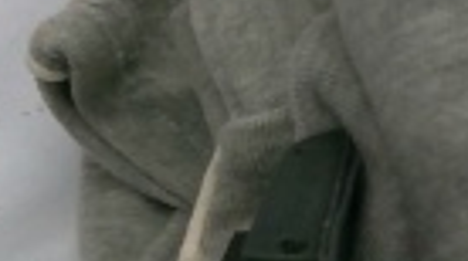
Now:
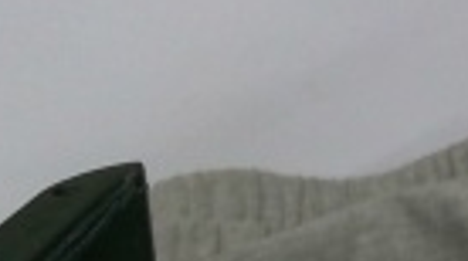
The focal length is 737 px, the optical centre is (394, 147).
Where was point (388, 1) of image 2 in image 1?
out of view
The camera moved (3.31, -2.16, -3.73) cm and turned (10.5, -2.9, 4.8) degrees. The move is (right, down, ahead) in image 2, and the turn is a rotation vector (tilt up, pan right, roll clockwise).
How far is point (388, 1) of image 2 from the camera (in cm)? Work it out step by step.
Match in image 1: out of view, so can't triangulate
Depth ≈ 32.0 cm
